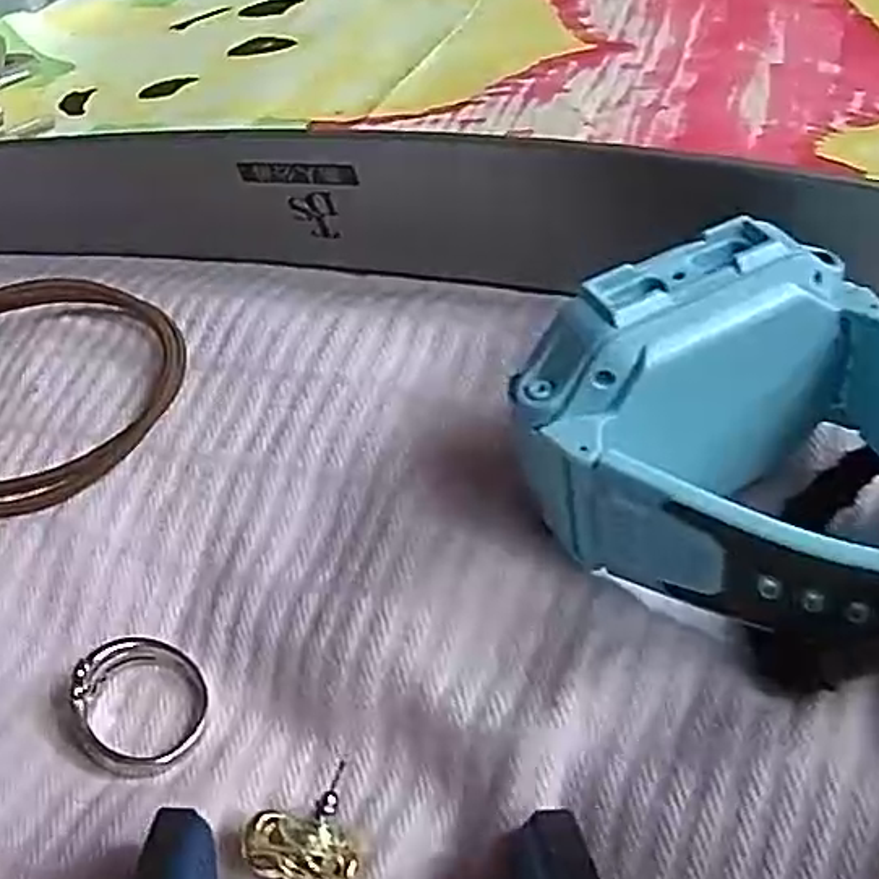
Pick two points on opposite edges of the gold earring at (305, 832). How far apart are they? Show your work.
Actual span ≈ 1.3 cm
Edges: (239, 843), (345, 827)
Span in the image = √((345 − 239)² + (843 − 827)²) = 107 px
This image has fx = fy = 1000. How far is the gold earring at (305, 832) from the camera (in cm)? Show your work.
Depth = focal length × actual span ÷ span in the image = 1000 × 1.3 ÷ 107 = 12.1 cm
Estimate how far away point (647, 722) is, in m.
0.118
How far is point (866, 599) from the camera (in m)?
0.103
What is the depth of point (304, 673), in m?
0.136
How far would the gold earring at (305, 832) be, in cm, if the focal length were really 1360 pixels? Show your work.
Depth = focal length × actual span ÷ span in the image = 1360 × 1.3 ÷ 107 = 16.5 cm
